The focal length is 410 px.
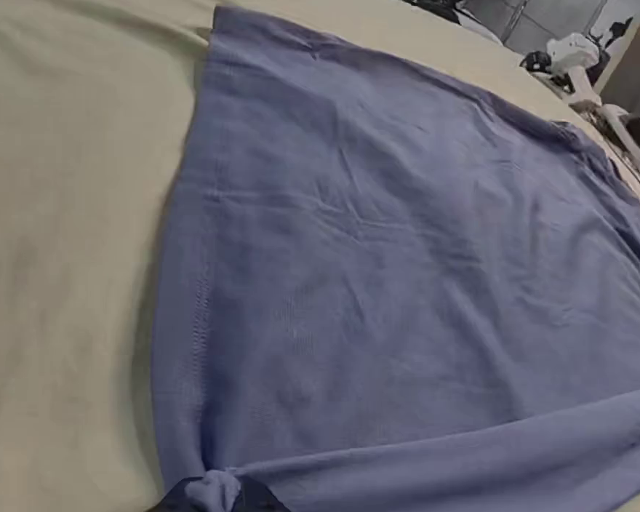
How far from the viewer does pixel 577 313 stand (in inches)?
9.91

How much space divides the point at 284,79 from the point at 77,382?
0.256 meters

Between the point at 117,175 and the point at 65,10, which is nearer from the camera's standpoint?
the point at 117,175

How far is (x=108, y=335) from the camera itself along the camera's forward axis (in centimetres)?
13.1

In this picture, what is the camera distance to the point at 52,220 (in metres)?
0.150

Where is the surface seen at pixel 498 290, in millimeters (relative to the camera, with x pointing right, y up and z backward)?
(104, -17, -228)

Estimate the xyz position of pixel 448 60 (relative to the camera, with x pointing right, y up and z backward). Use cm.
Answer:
(20.5, 29.6, -57.8)

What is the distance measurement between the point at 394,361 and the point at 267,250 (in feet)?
0.238

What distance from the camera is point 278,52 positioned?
331mm

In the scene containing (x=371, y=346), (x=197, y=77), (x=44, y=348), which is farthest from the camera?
(x=197, y=77)

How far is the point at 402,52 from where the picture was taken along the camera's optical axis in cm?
49.7

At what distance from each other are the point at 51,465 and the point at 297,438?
0.083 m

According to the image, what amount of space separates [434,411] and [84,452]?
134 mm

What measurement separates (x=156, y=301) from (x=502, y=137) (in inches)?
14.85

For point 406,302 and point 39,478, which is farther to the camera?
point 406,302

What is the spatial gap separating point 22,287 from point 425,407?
167 millimetres

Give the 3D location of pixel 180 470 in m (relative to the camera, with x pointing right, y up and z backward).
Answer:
(-0.041, -0.067, -0.111)

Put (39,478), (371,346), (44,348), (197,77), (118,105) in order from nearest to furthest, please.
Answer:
(39,478), (44,348), (371,346), (118,105), (197,77)

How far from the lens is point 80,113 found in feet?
0.667

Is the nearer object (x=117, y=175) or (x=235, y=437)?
(x=235, y=437)

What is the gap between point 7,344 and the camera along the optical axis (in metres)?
0.111

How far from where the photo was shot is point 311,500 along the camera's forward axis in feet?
0.386

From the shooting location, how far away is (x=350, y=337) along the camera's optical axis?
0.548 feet
